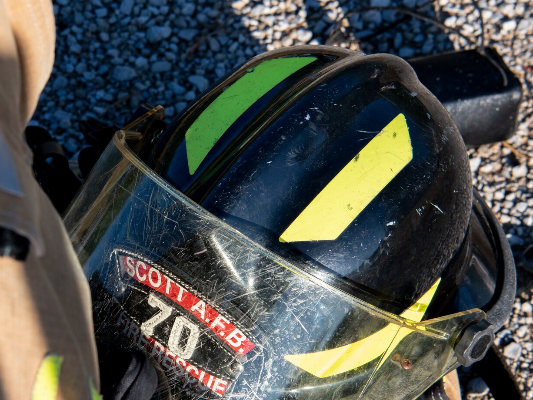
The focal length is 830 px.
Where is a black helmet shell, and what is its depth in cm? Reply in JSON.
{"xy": [319, 142], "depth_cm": 63.0}
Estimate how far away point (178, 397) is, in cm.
62.9
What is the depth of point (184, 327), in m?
0.612
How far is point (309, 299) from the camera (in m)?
0.587
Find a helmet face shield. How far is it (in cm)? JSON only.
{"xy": [246, 327], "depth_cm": 59.8}
